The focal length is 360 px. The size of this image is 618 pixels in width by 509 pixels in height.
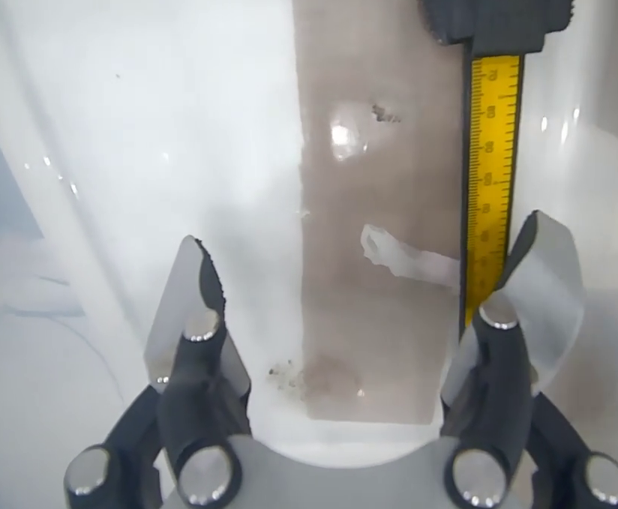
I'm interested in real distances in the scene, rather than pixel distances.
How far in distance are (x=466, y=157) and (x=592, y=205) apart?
5.0 centimetres

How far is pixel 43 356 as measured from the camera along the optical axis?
19.2cm

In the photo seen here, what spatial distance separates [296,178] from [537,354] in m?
0.086

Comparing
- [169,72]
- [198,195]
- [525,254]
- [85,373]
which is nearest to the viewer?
[525,254]

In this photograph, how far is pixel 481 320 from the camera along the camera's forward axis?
0.265 feet

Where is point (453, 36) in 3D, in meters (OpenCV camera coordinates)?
(0.034, -0.052, 0.079)

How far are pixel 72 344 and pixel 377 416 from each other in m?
0.152

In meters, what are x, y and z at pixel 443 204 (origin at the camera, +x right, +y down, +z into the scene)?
(0.046, -0.017, 0.117)

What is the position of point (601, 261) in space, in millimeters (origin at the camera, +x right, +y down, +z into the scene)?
(105, 3, 116)

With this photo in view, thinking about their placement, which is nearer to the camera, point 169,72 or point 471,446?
point 471,446

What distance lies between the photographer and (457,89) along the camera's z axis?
0.098 m

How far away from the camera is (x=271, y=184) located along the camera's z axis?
0.405ft

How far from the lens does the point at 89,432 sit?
8.88 inches

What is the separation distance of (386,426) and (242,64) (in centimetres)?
17.4

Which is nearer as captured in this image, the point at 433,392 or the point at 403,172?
the point at 403,172

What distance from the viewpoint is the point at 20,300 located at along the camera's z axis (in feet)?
0.566

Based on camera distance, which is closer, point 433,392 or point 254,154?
point 254,154

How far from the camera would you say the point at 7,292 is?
17.1cm

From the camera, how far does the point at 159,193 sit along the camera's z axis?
0.132 m

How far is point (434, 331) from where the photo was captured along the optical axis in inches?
5.74

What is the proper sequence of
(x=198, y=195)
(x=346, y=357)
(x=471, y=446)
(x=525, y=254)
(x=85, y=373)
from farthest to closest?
(x=85, y=373)
(x=346, y=357)
(x=198, y=195)
(x=525, y=254)
(x=471, y=446)

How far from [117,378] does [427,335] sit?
15.5 cm

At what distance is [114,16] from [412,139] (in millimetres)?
95
